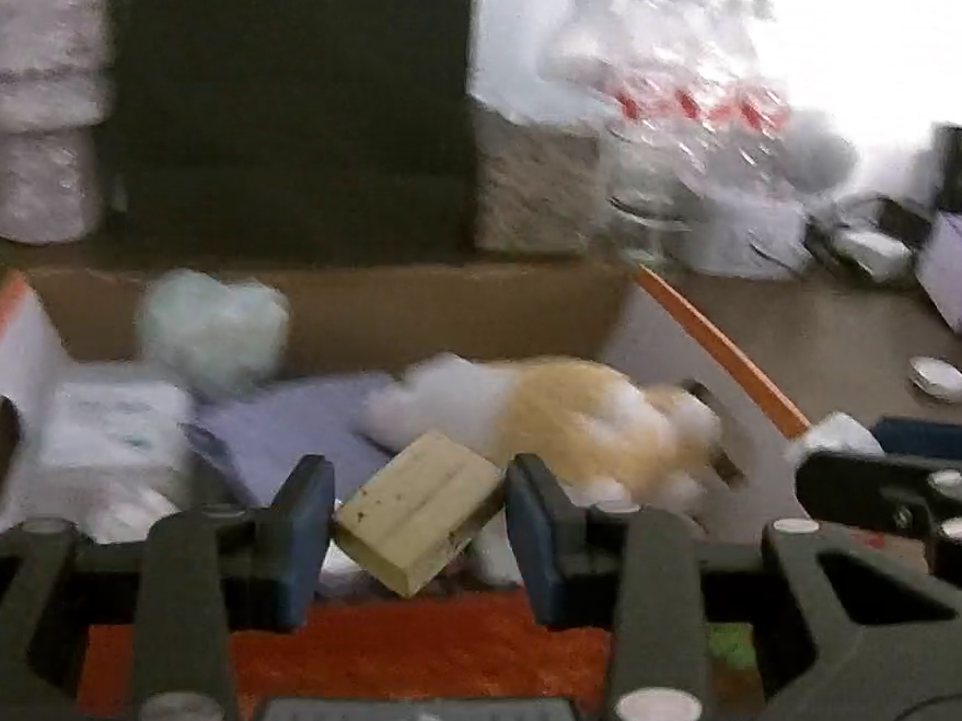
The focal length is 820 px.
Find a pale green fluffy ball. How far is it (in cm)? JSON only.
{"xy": [210, 327], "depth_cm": 35.1}
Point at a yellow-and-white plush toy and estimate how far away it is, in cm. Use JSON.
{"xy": [570, 415], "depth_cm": 27.2}
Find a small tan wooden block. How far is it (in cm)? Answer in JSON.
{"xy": [420, 509], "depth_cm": 14.7}
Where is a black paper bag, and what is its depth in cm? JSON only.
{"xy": [298, 22], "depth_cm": 56.1}
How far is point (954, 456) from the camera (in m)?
0.179
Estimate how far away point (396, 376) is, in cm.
43.5
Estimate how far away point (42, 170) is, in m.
0.588
